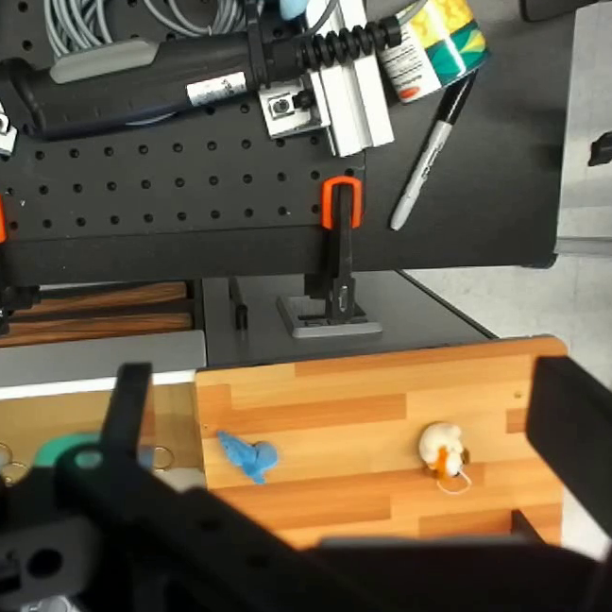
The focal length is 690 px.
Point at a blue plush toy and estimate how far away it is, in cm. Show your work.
Location: (254, 457)
Edge pixels: (228, 434), (270, 469)
Span in the image = √((270 - 228)² + (469 - 434)²) = 55 px
Actual span ≈ 5.8 cm
Depth = focal length · actual span / span in the image = 690 · 5.8 / 55 = 72.8 cm
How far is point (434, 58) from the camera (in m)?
0.524
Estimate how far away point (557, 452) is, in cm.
14.9
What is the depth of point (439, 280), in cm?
134.5
